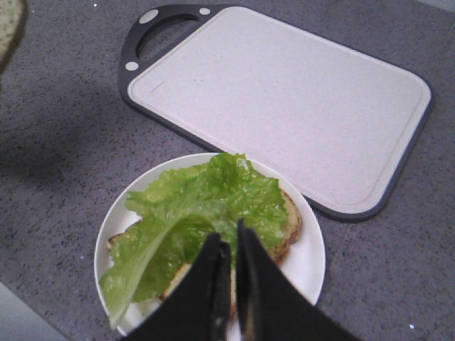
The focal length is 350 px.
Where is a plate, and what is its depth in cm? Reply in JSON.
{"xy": [303, 268], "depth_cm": 28.6}
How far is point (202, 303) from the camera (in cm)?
7.3
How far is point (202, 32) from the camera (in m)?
0.484
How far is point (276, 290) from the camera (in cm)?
7.8
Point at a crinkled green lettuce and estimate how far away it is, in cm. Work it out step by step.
Location: (197, 200)
Endpoints: (114, 262), (277, 179)
Apparent span = √((277 - 114)² + (262 - 179)²) = 183 px
True span ≈ 14.0 cm
Distance = focal length × true span / apparent span = 350 × 14.0 / 183 = 26.8 cm
